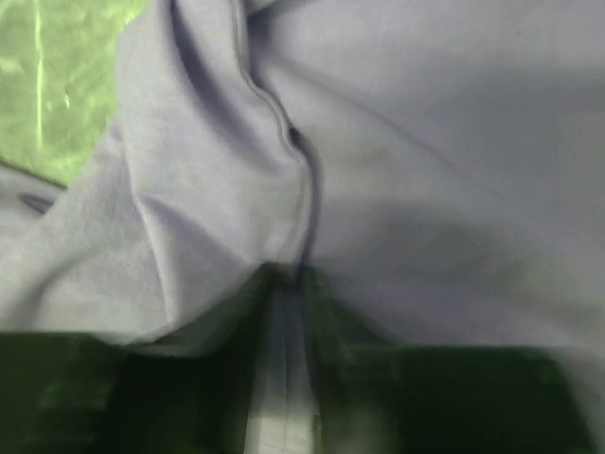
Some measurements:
foreground pick, the spot at 244,214 vs the spot at 524,413 - the spot at 524,413
the spot at 246,317 z distance from camera - 91 mm
farther of the spot at 295,273 and the spot at 477,57 - the spot at 295,273
